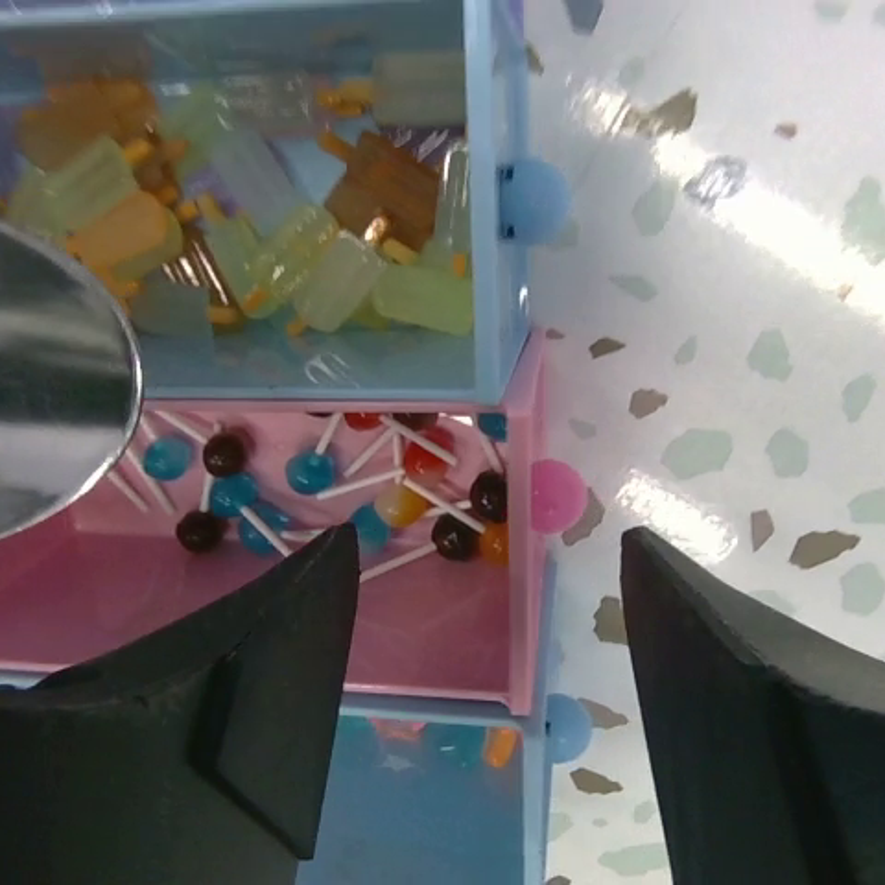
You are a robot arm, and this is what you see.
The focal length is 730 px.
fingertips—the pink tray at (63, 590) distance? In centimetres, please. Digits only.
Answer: 14.9
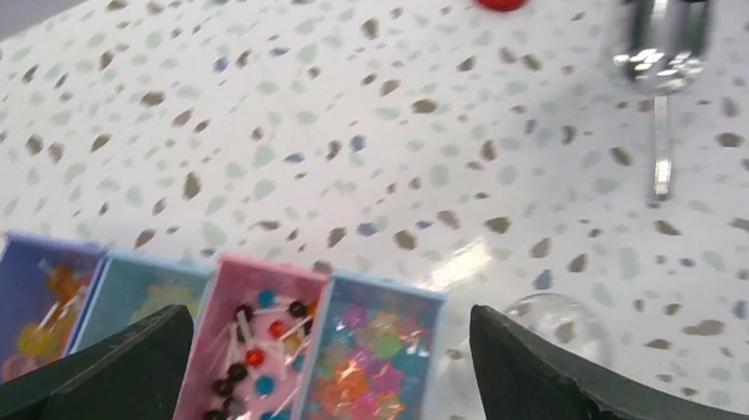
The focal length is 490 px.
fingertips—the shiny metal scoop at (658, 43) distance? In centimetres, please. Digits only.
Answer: 27.8
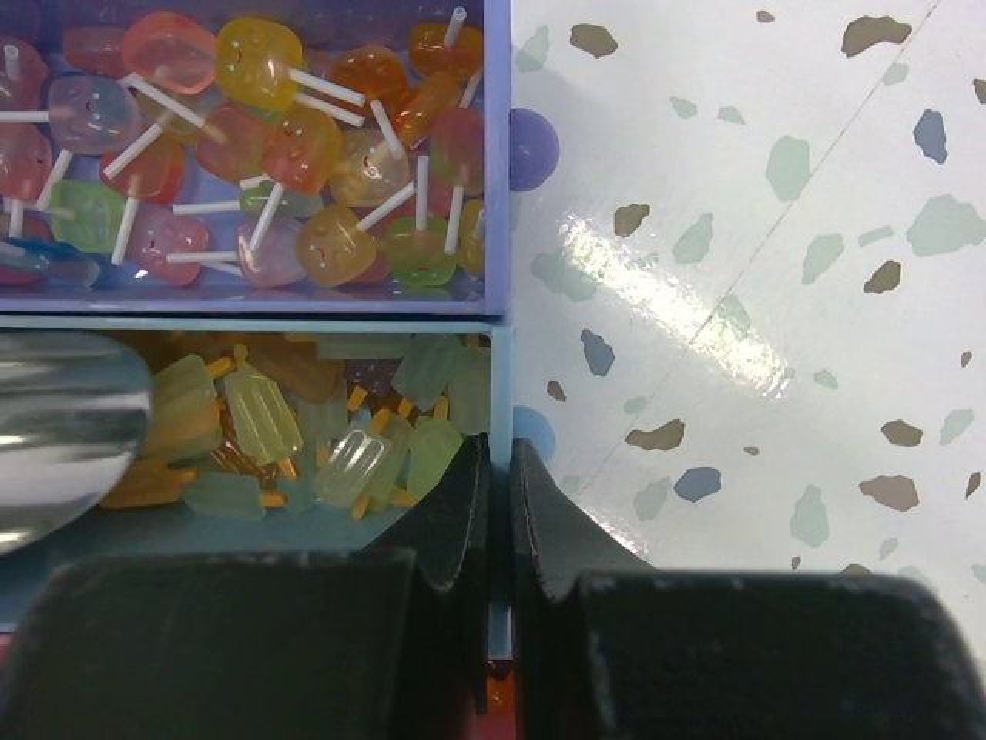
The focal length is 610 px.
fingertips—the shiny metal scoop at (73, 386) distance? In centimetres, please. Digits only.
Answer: 10.5
